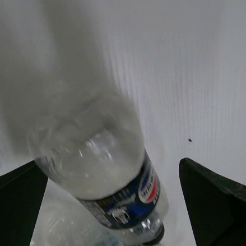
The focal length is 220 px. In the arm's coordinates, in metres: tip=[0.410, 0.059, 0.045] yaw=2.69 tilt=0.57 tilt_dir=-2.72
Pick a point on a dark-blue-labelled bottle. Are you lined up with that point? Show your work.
Dark-blue-labelled bottle: at (109, 168)
Going straight down, the gripper lands at: (112, 161)
Gap right in the picture: about -0.011 m
Gap up in the picture: about 0.013 m, after correcting for the viewing angle (in raw pixels, the point is below the landing spot)
Picture right, in the arm's axes = (cos(yaw), sin(yaw)) = (cos(2.69), sin(2.69)) = (-0.900, 0.436)
Picture up, in the arm's axes = (-sin(yaw), cos(yaw)) = (-0.436, -0.900)
Move = gap right * picture right + gap up * picture up = -0.011 * (-0.900, 0.436) + 0.013 * (-0.436, -0.900) = (0.004, -0.016) m
Target = tip + move = (0.410, 0.059) + (0.004, -0.016) = (0.414, 0.043) m
Distance to move = sqrt(0.004^2 + (-0.016)^2) = 0.016 m
Lined up (within 0.02 m)? 0.016 < 0.02, so yes
